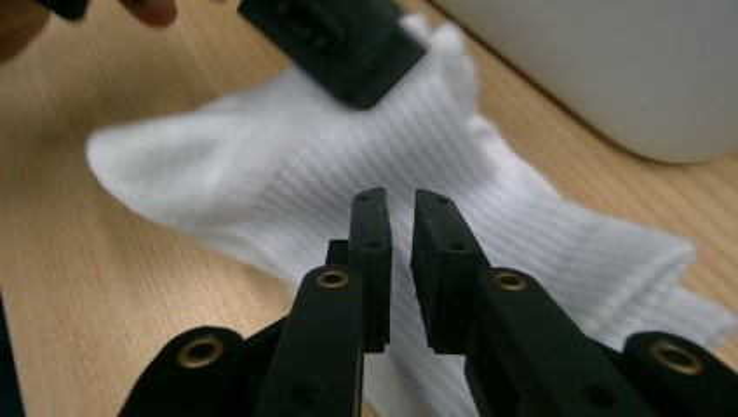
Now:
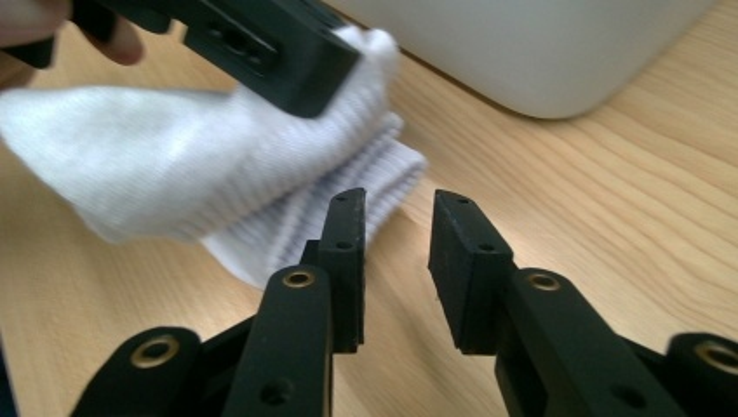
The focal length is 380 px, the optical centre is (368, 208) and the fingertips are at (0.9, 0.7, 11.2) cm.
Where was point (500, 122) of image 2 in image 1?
[601, 155]
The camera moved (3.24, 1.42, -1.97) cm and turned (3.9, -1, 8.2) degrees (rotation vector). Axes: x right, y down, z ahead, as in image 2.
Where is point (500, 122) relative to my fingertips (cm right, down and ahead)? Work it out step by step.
In image 1: (601, 155)
Lens distortion: small
With the camera's turn undone = (601, 155) rotated by (-3.9, 1, -8.2) degrees = (600, 148)
Disparity in x = 600 - 500 = 100 px
Pixels from centre = 600 - 368 = 232 px
Depth = (focal length * move right - pixels from centre * move ahead) / disparity = (380 * 3.24 - 232 * (-1.97)) / 100 = (1231.2 - (-457.04)) / 100 = 1688.24 / 100 = 16.9 cm
Right of the camera = (x - centre x) * depth / focal length = (500 - 368) * 16.9 / 380 = 5.9 cm
Down from the camera = (y - centre y) * depth / focal length = (122 - 208) * 16.9 / 380 = -3.8 cm
From the fingertips = (right, down, depth) - fingertips = (5.9, -3.8, 16.9) - (0.9, 0.7, 11.2) = (5.0, -4.5, 5.7) cm
Between the fingers? no
